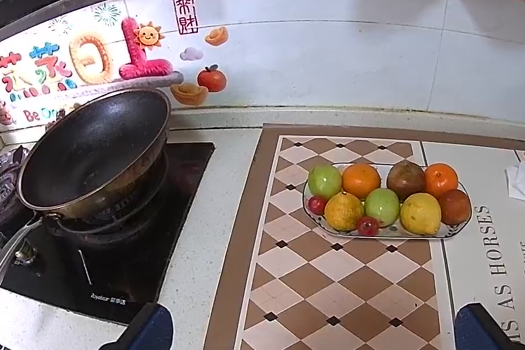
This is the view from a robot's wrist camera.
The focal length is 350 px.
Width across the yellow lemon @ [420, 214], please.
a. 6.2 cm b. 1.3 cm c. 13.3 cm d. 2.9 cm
a
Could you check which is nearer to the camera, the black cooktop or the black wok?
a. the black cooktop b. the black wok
a
